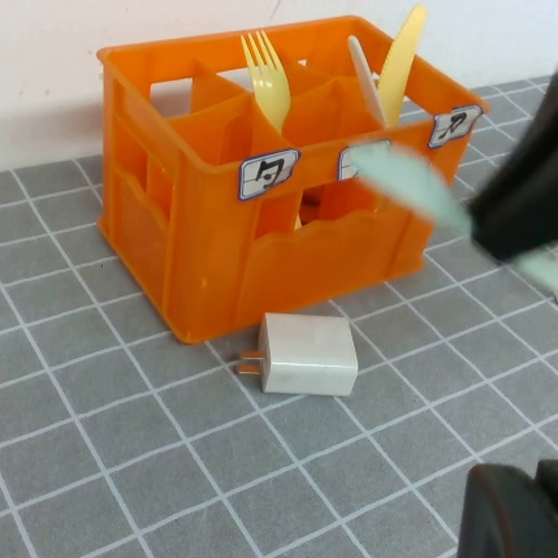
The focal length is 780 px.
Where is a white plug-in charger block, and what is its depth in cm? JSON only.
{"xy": [308, 355], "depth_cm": 46.5}
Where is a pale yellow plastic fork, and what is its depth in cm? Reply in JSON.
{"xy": [265, 81], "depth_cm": 49.2}
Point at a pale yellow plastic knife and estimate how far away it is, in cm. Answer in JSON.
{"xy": [405, 50], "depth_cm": 49.1}
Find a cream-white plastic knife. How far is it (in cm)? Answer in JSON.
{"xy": [363, 77], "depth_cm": 48.6}
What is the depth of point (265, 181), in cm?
43.0
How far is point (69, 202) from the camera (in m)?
0.58
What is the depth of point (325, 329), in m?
0.48
